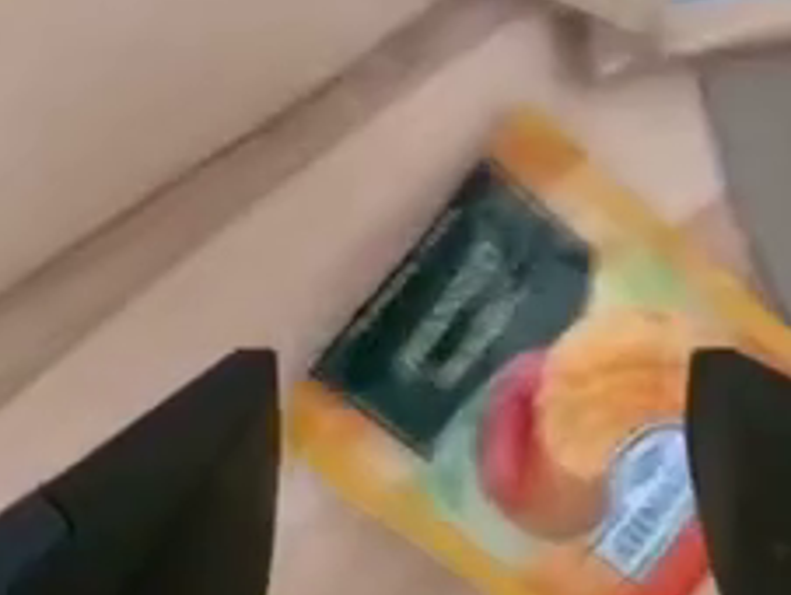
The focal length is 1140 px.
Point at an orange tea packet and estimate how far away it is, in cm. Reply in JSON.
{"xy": [491, 404], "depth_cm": 18.1}
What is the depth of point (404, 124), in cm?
17.7
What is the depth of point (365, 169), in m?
0.177
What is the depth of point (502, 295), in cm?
18.0
